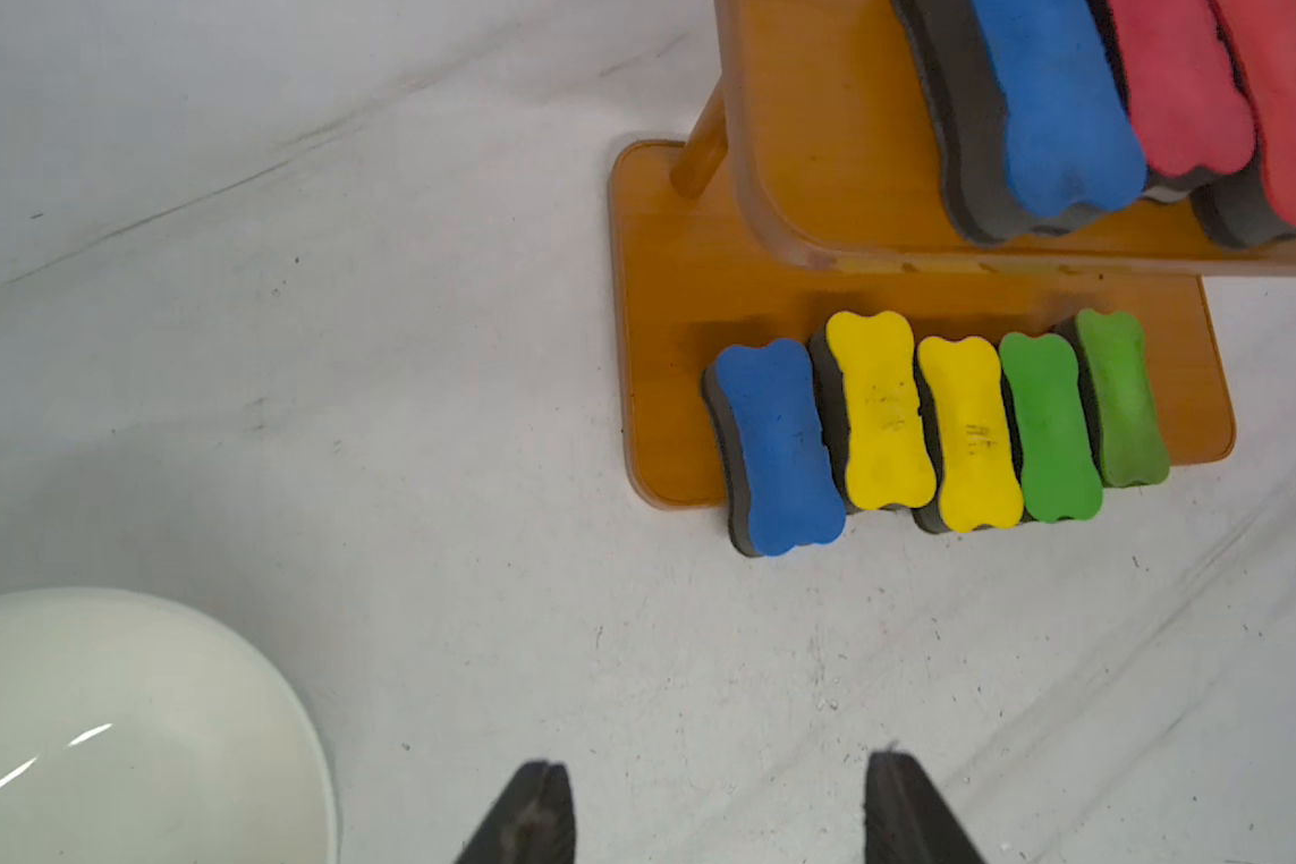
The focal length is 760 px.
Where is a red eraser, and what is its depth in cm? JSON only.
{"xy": [1193, 121], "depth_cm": 17.3}
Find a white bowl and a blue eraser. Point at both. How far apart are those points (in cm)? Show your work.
White bowl: pixel (20, 830), depth ≈ 20.5 cm
Blue eraser: pixel (785, 500), depth ≈ 26.1 cm
Difference across the image ≈ 22.4 cm
Depth difference = 26.1 - 20.5 = 5.6 cm
Distance = sqrt(difference across the image^2 + depth difference^2) = sqrt(22.4^2 + 5.6^2) = 23.1 cm
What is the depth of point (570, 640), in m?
0.26
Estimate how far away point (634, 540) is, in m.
0.27
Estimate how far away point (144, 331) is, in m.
0.24
